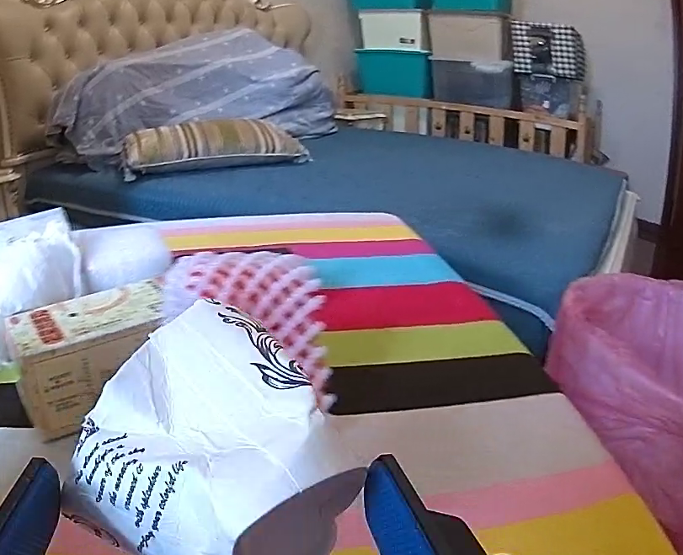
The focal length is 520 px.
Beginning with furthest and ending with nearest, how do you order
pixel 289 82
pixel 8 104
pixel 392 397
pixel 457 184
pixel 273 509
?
pixel 289 82 > pixel 8 104 > pixel 457 184 > pixel 392 397 > pixel 273 509

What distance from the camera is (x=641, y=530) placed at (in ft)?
0.629

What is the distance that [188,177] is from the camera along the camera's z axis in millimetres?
1437

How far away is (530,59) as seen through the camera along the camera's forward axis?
2.963m

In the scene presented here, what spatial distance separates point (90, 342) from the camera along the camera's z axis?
0.221 metres

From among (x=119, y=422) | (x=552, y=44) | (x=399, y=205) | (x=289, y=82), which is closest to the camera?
(x=119, y=422)

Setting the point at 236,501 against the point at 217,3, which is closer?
the point at 236,501

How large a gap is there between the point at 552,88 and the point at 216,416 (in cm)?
343.4

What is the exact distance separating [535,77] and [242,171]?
239.9 centimetres

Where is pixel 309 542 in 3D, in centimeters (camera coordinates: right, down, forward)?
(-0.5, 5.7, 10.2)

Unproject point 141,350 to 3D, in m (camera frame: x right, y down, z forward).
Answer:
(-0.048, 0.018, 0.119)

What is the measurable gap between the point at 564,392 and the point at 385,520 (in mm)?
244

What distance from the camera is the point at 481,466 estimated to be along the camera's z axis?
9.10 inches

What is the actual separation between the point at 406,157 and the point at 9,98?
1.575 metres

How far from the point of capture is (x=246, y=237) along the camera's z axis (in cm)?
51.6

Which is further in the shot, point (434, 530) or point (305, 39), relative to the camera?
point (305, 39)

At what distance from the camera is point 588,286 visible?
0.376 metres

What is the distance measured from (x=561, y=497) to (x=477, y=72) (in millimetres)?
3409

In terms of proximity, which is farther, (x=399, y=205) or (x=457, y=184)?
(x=457, y=184)

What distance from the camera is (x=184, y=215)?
4.265 ft

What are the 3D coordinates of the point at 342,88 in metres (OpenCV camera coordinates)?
(0.059, -1.390, 3.673)

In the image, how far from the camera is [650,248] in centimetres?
324.9

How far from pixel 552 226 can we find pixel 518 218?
8.2 centimetres
